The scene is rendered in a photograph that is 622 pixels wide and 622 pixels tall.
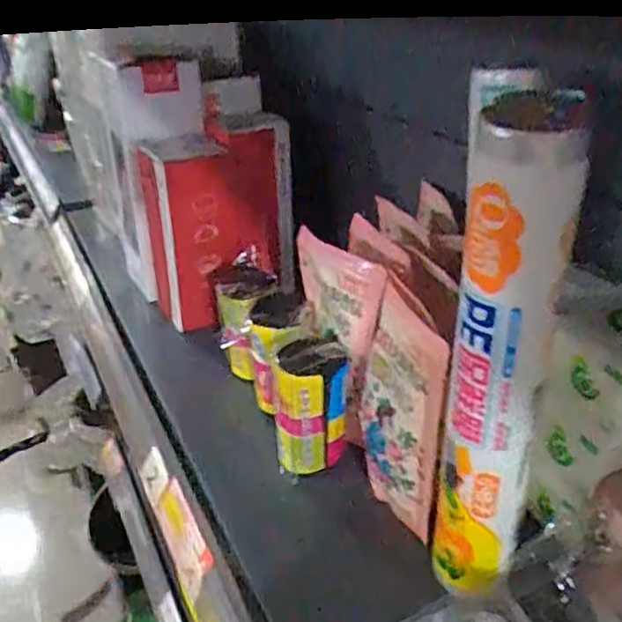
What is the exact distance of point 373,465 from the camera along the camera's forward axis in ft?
1.608

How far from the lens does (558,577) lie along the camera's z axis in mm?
399

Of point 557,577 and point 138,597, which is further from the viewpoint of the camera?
point 138,597

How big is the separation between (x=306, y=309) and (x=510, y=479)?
24.8cm

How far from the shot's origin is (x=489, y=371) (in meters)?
0.340

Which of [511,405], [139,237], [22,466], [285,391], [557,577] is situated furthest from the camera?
[22,466]

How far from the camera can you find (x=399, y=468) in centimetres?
46.1

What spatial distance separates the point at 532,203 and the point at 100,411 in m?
1.178

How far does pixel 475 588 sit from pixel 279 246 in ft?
1.533

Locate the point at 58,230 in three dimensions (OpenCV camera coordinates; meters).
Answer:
(-0.426, -0.136, 1.124)

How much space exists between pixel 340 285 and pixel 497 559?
0.751 ft

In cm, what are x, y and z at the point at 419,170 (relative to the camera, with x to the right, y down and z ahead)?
(10.1, -13.0, 61.7)

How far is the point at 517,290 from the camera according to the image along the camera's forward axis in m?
0.311

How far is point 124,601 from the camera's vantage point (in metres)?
1.643

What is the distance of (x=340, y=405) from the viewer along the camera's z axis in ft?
1.676

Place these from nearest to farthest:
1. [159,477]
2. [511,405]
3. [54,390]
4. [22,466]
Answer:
[511,405] < [159,477] < [54,390] < [22,466]

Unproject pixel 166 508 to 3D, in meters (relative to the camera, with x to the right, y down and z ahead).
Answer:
(-0.117, 0.159, 0.536)

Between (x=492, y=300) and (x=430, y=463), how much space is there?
157 mm

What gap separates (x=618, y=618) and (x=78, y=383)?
1197 millimetres

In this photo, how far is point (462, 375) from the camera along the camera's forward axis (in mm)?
363

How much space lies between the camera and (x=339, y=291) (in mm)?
528

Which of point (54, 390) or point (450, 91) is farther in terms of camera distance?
point (54, 390)

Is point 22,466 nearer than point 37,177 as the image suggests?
No
